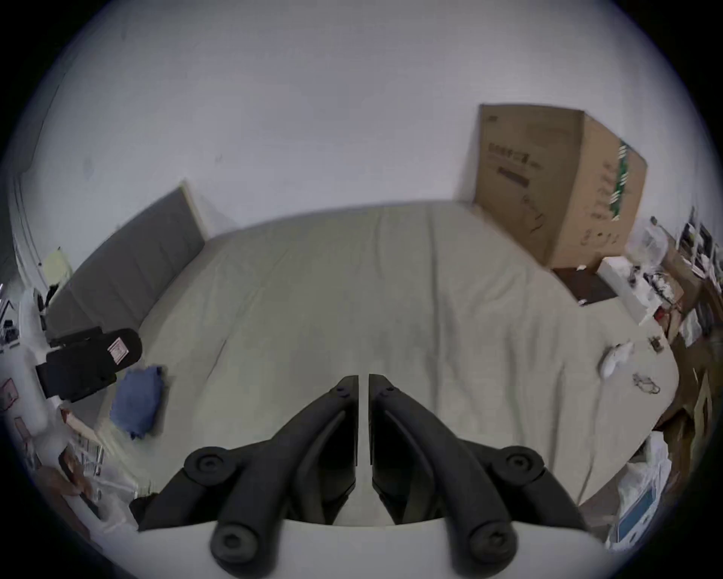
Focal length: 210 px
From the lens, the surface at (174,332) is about 48.4 cm away.
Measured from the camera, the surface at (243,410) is 31.9 cm away.
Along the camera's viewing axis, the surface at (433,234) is 69.1 cm out.
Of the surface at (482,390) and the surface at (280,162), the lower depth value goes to the surface at (482,390).
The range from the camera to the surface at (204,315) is 52.4 cm.
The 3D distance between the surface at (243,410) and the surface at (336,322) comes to 26.5 cm.
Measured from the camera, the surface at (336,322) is 45.8 cm away.
